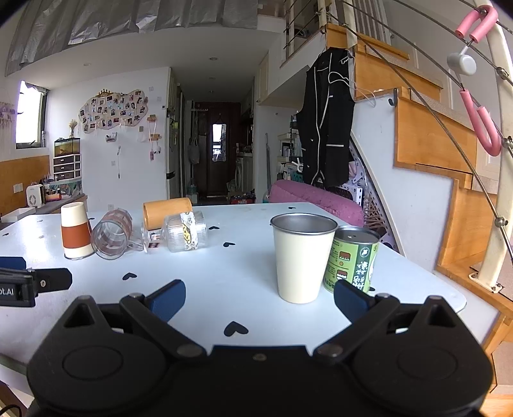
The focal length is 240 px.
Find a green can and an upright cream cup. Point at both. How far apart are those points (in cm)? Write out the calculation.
Green can: at (351, 260), depth ~ 28.9 cm
Upright cream cup: at (301, 257), depth ~ 26.7 cm
Gap across the image ~ 7.0 cm
Depth gap = 28.9 - 26.7 = 2.2 cm
Distance = sqrt(gap across the image**2 + depth gap**2) = sqrt(7.0**2 + 2.2**2) = 7.3 cm
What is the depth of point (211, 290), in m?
0.32
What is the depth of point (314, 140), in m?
1.06
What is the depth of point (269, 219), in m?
0.67
